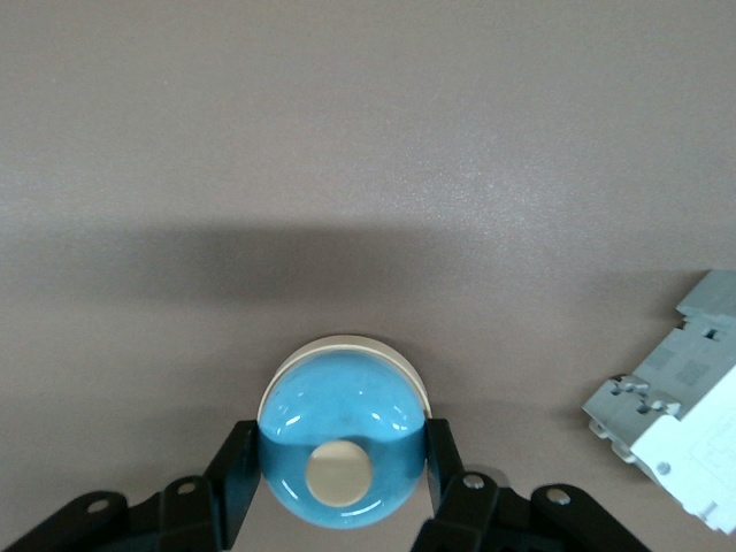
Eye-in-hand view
Q1. From this camera angle, which side of the blue bell should you search to find the pale grey block located at (x=681, y=403): right or left?
A1. Right

Q2. To keep a tool well away from the pale grey block located at (x=681, y=403), on which side of the blue bell should it wait, right or left in the image?
A2. Left

